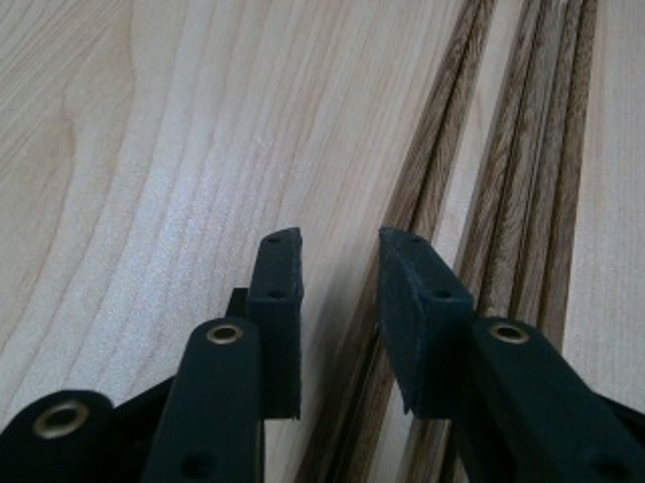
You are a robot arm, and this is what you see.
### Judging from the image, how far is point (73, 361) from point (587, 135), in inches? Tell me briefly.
Point (587, 135) lies at a distance from point (73, 361) of about 6.5 inches.

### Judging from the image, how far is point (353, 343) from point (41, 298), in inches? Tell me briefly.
Point (41, 298) lies at a distance from point (353, 343) of about 3.3 inches.

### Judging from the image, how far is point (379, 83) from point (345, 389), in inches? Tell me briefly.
Point (345, 389) lies at a distance from point (379, 83) of about 3.9 inches.

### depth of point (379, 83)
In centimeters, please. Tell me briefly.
Along the camera's viewing axis, point (379, 83) is 14.9 centimeters out.

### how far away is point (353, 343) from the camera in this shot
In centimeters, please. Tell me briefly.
The distance between the lens and point (353, 343) is 11.3 centimeters.

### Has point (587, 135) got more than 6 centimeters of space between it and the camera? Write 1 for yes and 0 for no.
1

